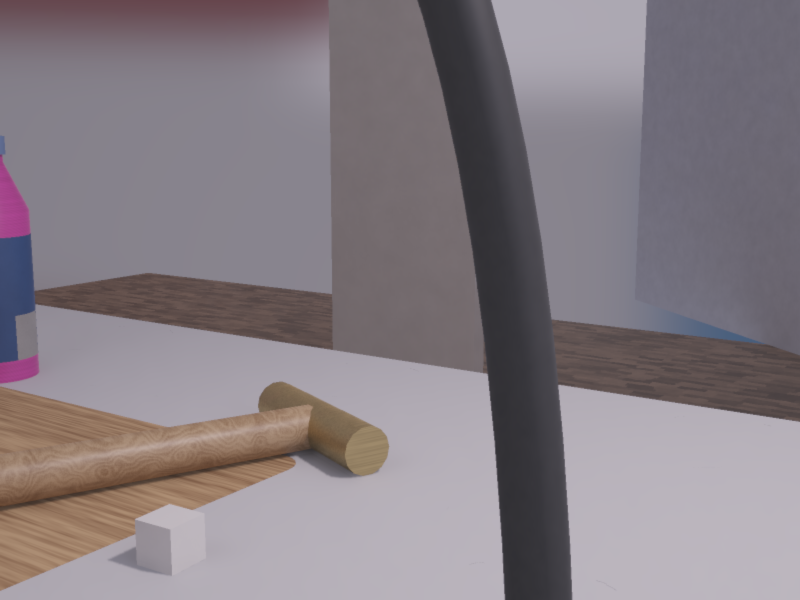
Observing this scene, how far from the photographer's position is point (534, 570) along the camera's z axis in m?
0.195

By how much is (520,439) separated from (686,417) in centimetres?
47.6

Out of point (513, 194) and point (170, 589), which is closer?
point (513, 194)

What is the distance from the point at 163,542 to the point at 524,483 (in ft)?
0.854

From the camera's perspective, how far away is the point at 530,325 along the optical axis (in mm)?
190

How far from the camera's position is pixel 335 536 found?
1.490ft

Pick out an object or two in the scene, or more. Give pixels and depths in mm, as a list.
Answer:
- cube (170,539): 412 mm

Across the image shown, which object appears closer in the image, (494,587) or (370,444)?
(494,587)

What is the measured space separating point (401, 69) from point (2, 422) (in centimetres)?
249.3

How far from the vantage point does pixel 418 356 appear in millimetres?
3102

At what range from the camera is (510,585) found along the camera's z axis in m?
0.199

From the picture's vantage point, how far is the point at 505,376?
0.630 feet

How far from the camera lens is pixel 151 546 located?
0.419 metres

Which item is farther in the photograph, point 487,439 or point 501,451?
point 487,439

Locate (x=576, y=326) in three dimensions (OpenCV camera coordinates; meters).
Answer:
(0.883, 0.133, 5.051)

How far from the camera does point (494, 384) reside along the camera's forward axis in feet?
0.638

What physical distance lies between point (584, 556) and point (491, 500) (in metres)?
0.074

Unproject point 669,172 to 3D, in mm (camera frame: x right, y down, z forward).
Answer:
(1439, -681, 5395)
